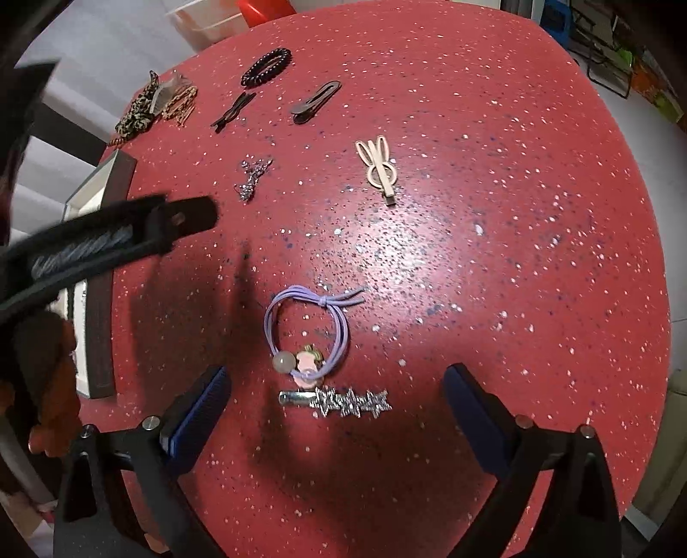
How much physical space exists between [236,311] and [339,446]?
10.9 centimetres

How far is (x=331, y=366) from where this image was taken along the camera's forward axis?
0.139 metres

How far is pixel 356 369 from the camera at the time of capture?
144 millimetres

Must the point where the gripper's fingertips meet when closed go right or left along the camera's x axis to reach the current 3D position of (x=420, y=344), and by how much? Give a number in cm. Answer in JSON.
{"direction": "right", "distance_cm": 4.5}

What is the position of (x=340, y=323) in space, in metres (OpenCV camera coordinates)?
(0.002, 0.017, 0.146)

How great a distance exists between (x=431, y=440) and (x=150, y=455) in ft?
0.456

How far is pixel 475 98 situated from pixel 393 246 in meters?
0.152

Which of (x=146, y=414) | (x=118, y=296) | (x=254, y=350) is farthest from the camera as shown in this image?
(x=118, y=296)

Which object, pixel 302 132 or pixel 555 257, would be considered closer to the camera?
pixel 555 257

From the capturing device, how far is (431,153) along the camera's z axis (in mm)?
151

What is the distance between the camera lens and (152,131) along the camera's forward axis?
0.798 ft

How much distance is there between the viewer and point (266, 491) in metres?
0.146

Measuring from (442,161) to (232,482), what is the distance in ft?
0.908

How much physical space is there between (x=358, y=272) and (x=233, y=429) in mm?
137

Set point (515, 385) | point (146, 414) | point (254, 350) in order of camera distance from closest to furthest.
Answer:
point (515, 385)
point (254, 350)
point (146, 414)

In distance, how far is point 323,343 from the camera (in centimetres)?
15.1

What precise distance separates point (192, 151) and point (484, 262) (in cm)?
26.8

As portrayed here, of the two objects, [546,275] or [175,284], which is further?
[175,284]

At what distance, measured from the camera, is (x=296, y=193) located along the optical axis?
169 millimetres

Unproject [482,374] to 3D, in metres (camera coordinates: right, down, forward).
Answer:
(0.082, 0.046, 0.127)

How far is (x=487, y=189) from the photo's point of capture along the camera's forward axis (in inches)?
5.47

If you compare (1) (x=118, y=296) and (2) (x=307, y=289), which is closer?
(2) (x=307, y=289)

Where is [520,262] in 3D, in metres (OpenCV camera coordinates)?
(0.110, -0.018, 0.129)

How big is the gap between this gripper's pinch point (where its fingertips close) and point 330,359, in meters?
0.010

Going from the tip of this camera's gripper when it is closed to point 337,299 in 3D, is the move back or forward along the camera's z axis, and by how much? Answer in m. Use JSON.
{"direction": "forward", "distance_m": 0.021}

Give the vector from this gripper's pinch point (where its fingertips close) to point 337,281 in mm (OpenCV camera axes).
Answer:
(0, -43, 25)

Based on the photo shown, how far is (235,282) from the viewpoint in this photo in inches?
6.72
